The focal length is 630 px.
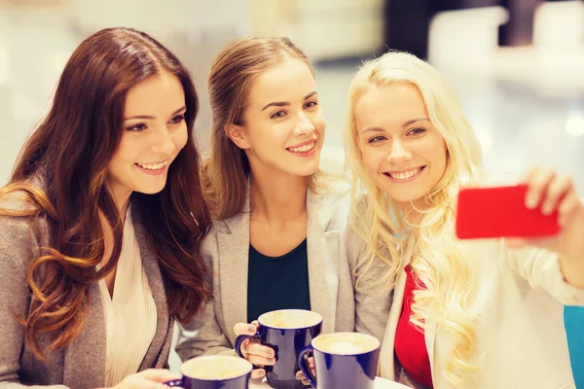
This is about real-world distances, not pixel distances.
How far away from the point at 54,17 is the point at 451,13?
218 cm

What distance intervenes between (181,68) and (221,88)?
0.34 meters

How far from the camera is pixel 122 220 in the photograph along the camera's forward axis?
5.05 feet

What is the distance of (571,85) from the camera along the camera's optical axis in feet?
12.7

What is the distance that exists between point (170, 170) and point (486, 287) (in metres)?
0.79

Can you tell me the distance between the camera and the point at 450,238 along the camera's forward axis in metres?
1.45

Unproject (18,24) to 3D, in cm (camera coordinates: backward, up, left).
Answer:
(-307, 82, 133)

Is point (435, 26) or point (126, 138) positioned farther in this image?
point (435, 26)

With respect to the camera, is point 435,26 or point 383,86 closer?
point 383,86

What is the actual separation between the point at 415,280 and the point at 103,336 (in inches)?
28.3

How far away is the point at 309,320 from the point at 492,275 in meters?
0.41

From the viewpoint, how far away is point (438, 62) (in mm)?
3758

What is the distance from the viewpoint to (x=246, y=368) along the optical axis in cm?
105

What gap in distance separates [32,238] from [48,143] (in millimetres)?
223

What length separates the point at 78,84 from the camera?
131cm

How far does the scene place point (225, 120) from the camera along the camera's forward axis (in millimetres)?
1799

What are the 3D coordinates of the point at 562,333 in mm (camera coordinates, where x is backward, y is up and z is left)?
(-1335, -292, -570)

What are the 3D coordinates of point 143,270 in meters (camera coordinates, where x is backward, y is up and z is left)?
(-1.55, -0.19, 0.36)

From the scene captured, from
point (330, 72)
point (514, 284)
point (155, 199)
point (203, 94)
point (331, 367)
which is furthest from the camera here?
point (330, 72)

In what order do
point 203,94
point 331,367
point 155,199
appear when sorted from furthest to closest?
point 203,94, point 155,199, point 331,367

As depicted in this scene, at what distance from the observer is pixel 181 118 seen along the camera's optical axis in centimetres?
148

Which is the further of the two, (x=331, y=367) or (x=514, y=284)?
(x=514, y=284)

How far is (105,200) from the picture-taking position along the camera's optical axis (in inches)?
56.9
